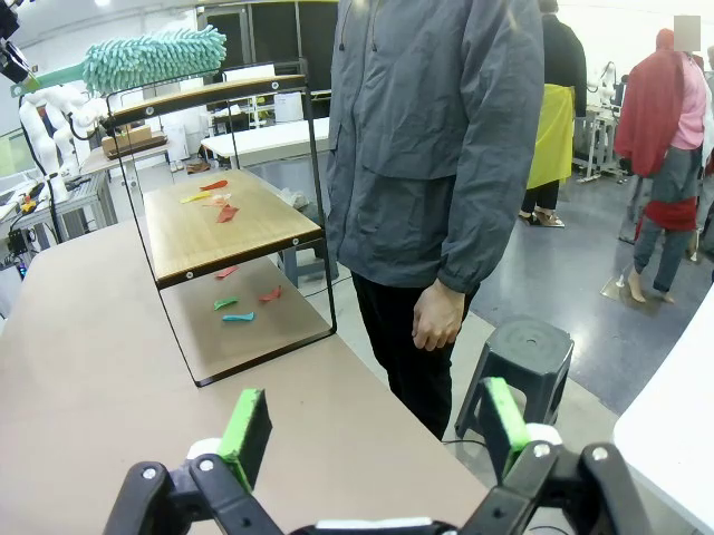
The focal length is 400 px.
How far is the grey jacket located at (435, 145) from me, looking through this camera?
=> 22.6 inches
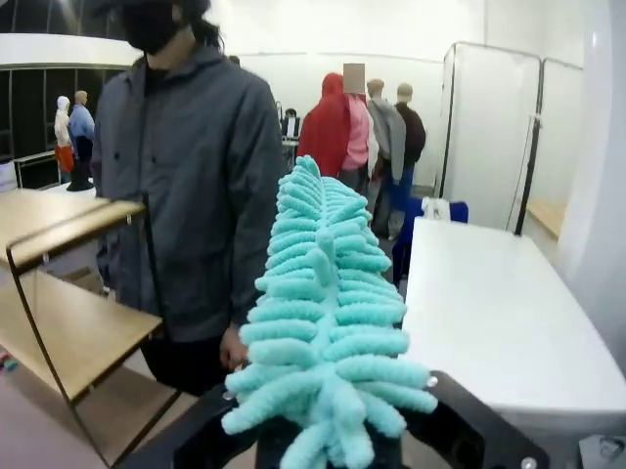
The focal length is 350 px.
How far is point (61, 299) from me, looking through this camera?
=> 19.8 inches
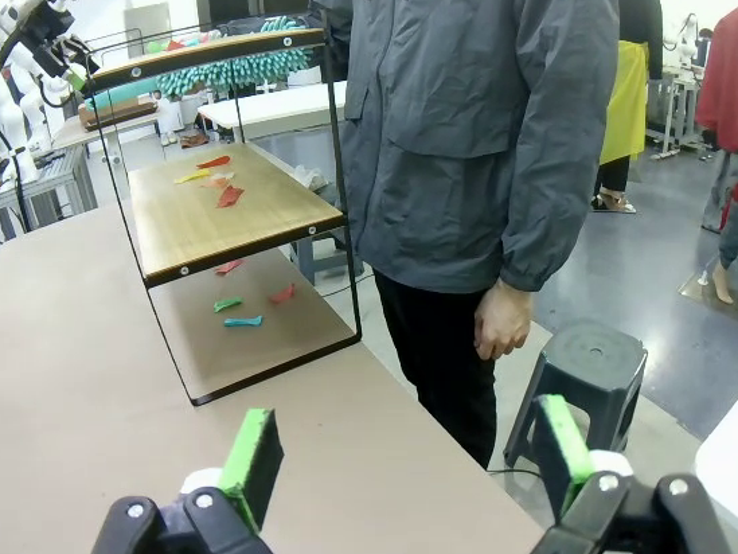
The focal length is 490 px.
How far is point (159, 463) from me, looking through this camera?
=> 16.5 inches
